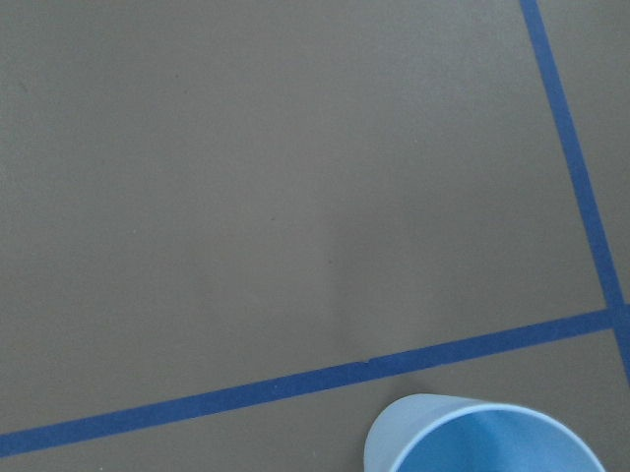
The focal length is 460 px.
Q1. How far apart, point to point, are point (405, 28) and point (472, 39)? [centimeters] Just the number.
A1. 3.9

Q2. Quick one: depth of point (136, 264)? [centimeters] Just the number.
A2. 22.7

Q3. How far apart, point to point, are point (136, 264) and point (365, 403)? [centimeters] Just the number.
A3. 13.2

